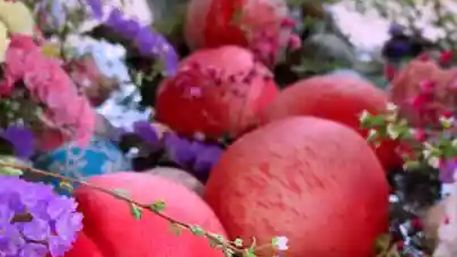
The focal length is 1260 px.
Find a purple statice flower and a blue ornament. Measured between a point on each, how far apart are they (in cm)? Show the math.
Purple statice flower: at (9, 220), depth: about 40.2 cm
Blue ornament: at (82, 161), depth: about 52.4 cm
Offset across the image: about 2.8 cm
Depth offset = 52.4 - 40.2 = 12.2 cm
Total distance = sqrt(offset across the image^2 + depth offset^2) = sqrt(2.8^2 + 12.2^2) = 12.5 cm
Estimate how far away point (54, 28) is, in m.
0.592
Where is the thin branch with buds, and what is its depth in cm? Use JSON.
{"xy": [217, 244], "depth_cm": 39.3}
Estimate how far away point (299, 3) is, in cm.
71.2
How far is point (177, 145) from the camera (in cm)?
56.8
